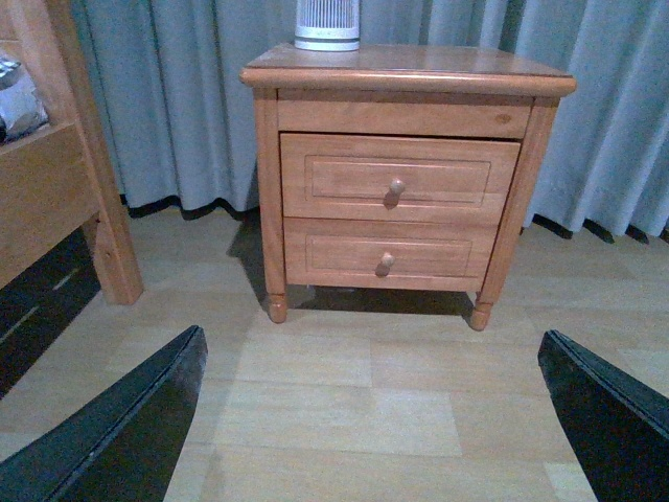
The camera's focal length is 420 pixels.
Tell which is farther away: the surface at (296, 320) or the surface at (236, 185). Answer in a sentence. The surface at (236, 185) is deeper.
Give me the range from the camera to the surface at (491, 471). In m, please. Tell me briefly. 0.590 m or so.
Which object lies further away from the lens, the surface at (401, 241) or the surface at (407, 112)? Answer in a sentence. It's the surface at (401, 241).
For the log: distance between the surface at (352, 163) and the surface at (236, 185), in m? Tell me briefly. About 0.543 m.
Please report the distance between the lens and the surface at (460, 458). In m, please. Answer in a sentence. I'd estimate 0.604 m.
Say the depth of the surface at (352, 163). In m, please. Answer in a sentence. That's 0.635 m.
